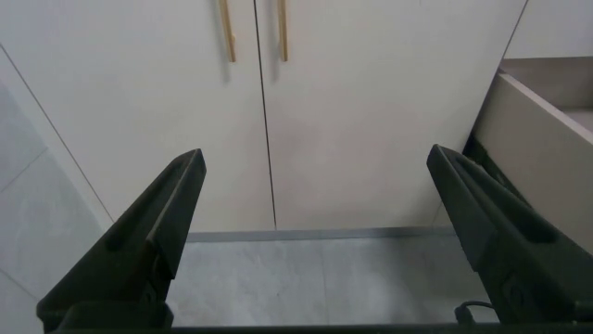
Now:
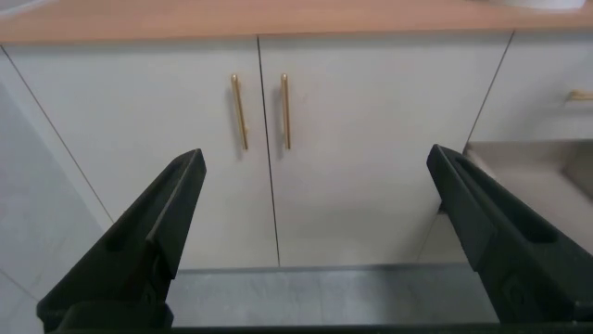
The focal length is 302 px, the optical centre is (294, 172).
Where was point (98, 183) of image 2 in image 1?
[60, 115]
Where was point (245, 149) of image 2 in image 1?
[232, 62]
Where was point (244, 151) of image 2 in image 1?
[231, 65]
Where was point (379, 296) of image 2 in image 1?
[389, 265]
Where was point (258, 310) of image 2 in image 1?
[253, 280]
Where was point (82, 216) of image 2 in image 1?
[44, 158]
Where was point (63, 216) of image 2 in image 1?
[16, 152]
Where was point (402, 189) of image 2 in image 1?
[420, 125]
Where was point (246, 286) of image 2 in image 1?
[239, 254]
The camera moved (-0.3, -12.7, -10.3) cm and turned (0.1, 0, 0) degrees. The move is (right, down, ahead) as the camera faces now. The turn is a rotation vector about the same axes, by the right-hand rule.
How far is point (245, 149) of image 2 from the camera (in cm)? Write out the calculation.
Match in image 1: (232, 62)
Lens distortion: small
Without the rotation = (232, 62) rotated by (-0.1, 0, 0) degrees = (232, 63)
Disparity in y = 63 - 149 = -86 px
Pixels from centre = 63 - 172 = -109 px
Depth = (focal length × move down - pixels from centre × move ahead) / disparity = (302 × (-12.7) - (-109) × (-10.3)) / (-86) = (-3835.4 - 1122.7) / (-86) = -4958.1 / (-86) = 57.7 cm
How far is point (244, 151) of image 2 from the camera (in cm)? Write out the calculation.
Match in image 1: (231, 65)
Lens distortion: small
Without the rotation = (231, 65) rotated by (-0.1, 0, 0) degrees = (231, 66)
Disparity in y = 66 - 151 = -85 px
Pixels from centre = 66 - 172 = -106 px
Depth = (focal length × move down - pixels from centre × move ahead) / disparity = (302 × (-12.7) - (-106) × (-10.3)) / (-85) = (-3835.4 - 1091.8) / (-85) = -4927.2 / (-85) = 58.0 cm
